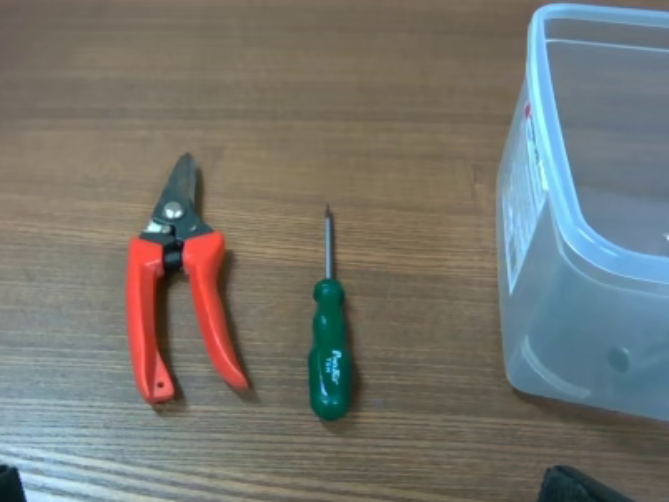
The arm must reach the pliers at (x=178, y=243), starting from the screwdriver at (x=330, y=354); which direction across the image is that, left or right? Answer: left
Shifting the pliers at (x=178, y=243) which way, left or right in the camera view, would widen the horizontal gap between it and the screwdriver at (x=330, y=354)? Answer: left
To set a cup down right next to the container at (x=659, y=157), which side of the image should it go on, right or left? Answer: right
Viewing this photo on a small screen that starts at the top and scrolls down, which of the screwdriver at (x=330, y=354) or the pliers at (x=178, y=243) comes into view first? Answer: the pliers
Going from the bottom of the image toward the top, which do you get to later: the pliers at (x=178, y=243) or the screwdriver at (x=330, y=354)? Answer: the pliers
